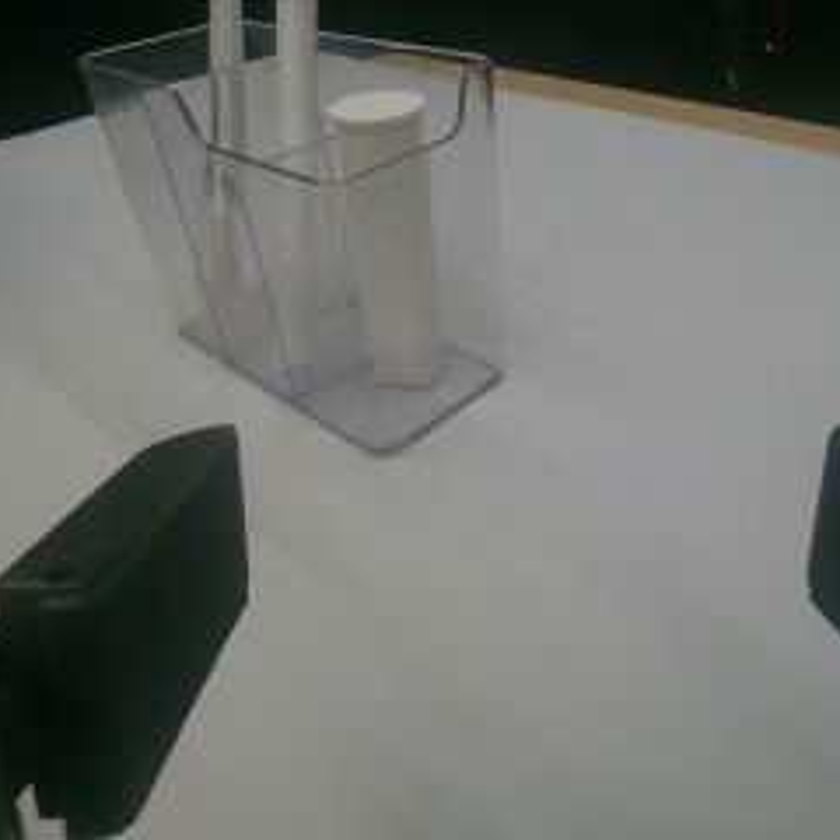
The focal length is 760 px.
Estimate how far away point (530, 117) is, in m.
0.477
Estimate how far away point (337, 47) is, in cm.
23.9
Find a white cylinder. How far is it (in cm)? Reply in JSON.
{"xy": [379, 113], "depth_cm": 20.3}
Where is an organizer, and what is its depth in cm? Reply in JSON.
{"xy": [323, 260], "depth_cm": 19.6}
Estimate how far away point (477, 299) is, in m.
0.232
